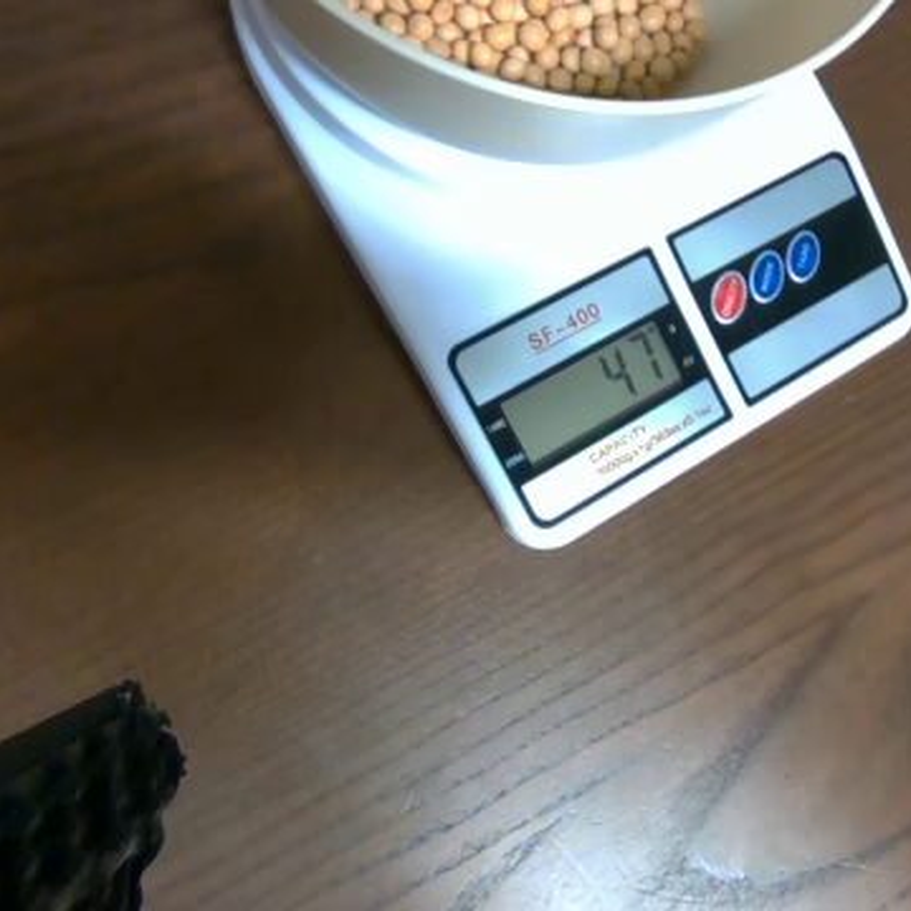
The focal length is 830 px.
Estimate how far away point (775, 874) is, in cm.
24.4
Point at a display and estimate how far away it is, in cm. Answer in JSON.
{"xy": [626, 370], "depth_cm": 23.1}
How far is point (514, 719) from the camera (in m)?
0.230
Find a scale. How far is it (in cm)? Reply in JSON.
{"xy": [638, 294], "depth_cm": 23.2}
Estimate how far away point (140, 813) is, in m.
0.092
